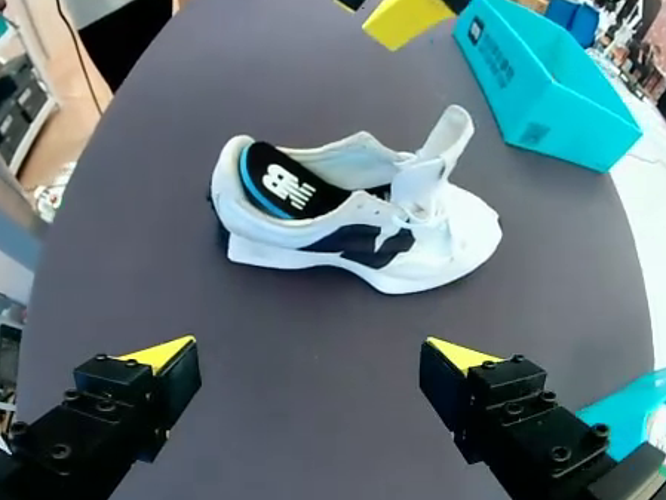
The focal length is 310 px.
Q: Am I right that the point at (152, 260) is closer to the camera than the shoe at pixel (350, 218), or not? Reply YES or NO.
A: NO
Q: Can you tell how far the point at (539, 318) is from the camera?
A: 31.9 centimetres
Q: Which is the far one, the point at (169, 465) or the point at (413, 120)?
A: the point at (413, 120)
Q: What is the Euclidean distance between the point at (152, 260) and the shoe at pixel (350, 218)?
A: 21.5 centimetres
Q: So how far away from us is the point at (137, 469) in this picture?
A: 20.4 centimetres
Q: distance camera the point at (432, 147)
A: 22.5 centimetres
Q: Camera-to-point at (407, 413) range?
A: 26.6 centimetres
